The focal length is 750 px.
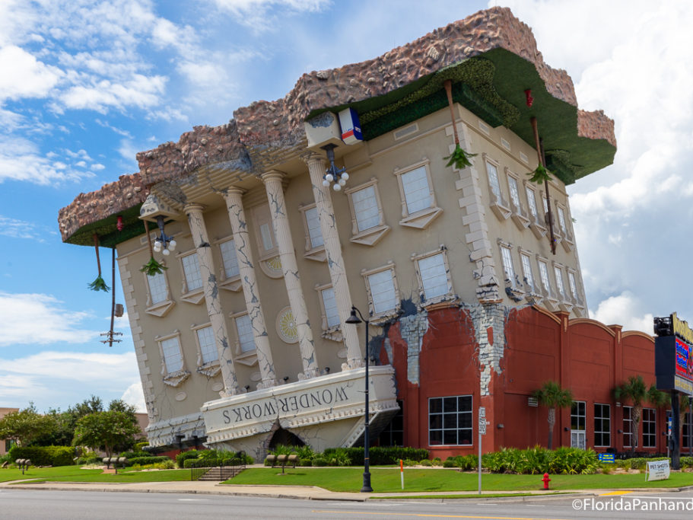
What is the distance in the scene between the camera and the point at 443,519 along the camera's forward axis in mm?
16467

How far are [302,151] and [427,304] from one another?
10296 mm

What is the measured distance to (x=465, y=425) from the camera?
114ft

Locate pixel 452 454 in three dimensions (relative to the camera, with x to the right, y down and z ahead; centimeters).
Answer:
(499, 909, 3520)

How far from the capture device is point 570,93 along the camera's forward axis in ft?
130

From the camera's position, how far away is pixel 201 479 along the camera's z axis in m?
36.8

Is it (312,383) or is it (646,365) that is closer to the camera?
(312,383)

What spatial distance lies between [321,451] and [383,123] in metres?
17.0

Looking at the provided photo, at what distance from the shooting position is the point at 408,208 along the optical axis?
38.5 meters

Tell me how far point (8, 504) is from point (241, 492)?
28.9 feet

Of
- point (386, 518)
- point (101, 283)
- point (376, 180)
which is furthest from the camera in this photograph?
point (101, 283)

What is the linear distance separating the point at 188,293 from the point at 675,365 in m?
29.4

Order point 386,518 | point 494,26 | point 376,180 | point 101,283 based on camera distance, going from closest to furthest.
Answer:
point 386,518, point 494,26, point 376,180, point 101,283

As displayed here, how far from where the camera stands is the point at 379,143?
39.5m

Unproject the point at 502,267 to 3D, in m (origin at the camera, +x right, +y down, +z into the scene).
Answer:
(7.68, 0.37, 36.94)

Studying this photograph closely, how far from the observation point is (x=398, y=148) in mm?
38773

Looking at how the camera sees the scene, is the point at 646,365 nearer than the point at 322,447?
No

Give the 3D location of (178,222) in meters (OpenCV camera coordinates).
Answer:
(-10.86, -2.41, 48.81)

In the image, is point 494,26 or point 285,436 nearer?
point 494,26

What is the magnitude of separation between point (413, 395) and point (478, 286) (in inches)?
247

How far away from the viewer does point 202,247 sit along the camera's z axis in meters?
45.1

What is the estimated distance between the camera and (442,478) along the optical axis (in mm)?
29317

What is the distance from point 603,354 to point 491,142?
13.3 meters
